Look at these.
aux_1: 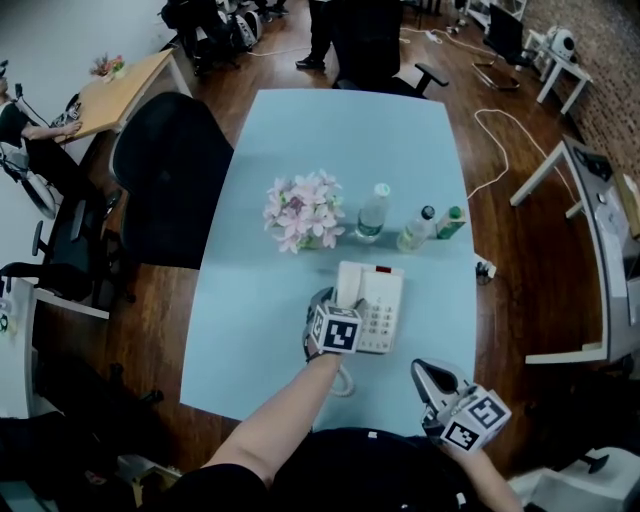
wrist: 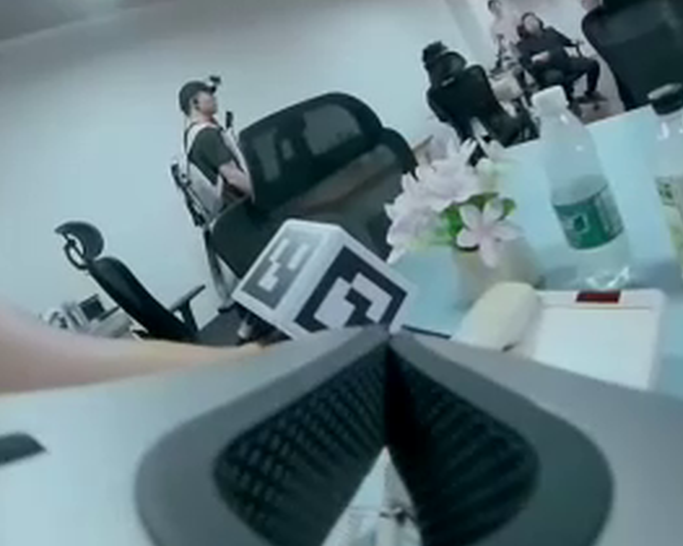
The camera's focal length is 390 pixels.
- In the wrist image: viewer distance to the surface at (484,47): 392 cm
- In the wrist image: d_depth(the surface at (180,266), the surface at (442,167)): 238 cm
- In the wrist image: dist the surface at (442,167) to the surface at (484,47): 456 cm
